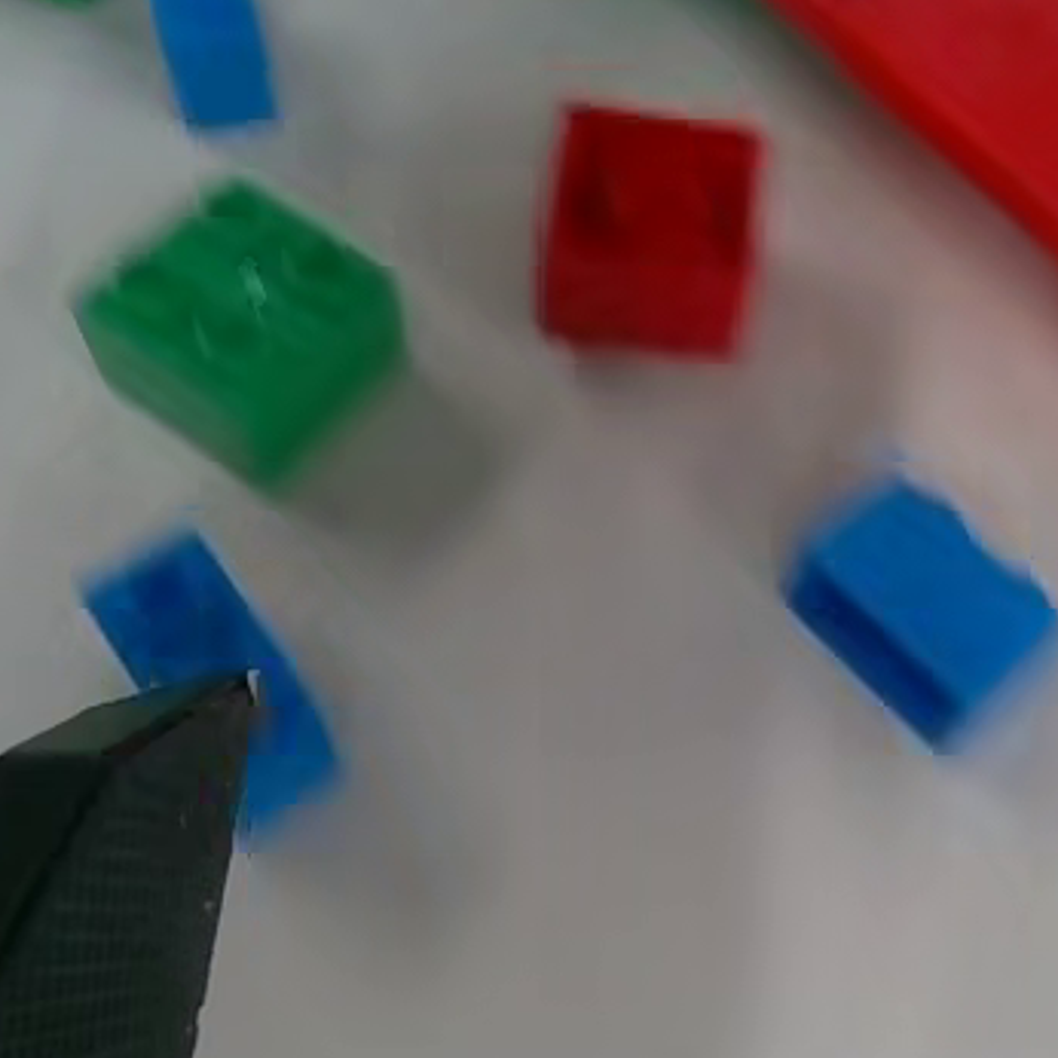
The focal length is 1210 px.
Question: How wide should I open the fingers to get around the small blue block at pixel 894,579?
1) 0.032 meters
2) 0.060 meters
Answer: 1

